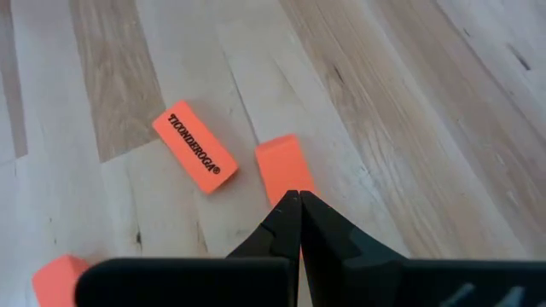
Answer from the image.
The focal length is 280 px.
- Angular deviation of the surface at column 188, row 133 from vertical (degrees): 90°
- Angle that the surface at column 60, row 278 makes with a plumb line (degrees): 85°
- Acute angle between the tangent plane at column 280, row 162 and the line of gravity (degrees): 89°
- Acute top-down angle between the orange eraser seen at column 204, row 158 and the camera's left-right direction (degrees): 50°
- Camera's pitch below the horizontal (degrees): 72°
